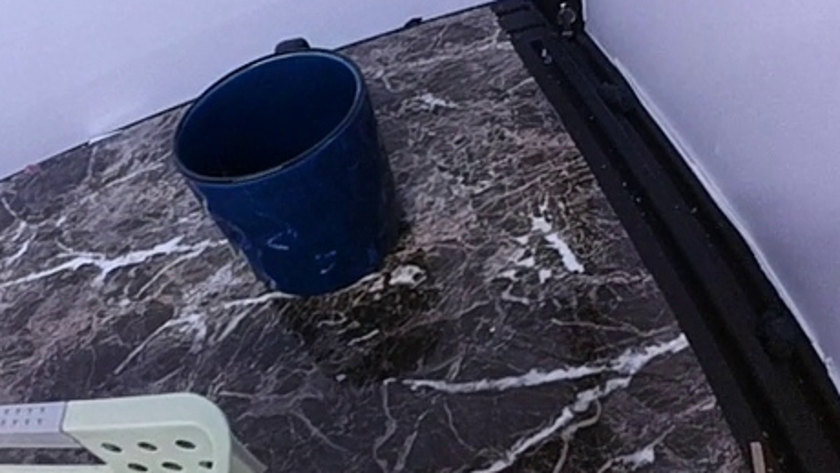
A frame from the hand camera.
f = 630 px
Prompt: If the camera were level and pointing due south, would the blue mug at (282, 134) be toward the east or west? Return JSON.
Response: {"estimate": "east"}

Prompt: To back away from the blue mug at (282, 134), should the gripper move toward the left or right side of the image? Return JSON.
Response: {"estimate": "right"}

